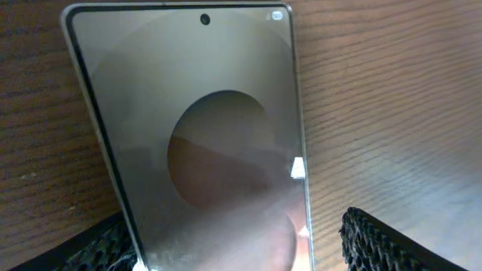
How far across, left or right, is the phone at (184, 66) from the jaws (mm)?
21 millimeters left
How far must you still advance to be level with the phone (mm)?
about 22 millimeters
Measure how far the phone sits above or below the gripper's centerline in the wrist view. Give it in mm.
55 millimeters up
